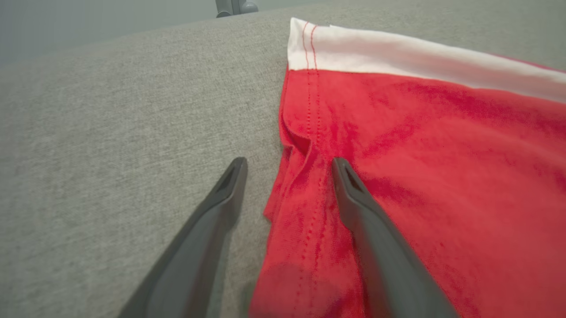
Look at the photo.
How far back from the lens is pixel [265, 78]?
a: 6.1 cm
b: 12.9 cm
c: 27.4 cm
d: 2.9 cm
b
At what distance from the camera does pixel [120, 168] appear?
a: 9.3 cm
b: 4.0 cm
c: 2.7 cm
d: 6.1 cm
a
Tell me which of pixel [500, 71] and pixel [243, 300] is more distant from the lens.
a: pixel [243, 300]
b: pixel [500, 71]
b
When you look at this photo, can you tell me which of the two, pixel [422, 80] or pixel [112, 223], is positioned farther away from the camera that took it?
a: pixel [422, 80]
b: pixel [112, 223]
a
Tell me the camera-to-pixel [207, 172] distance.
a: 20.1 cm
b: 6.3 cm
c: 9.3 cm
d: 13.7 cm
c
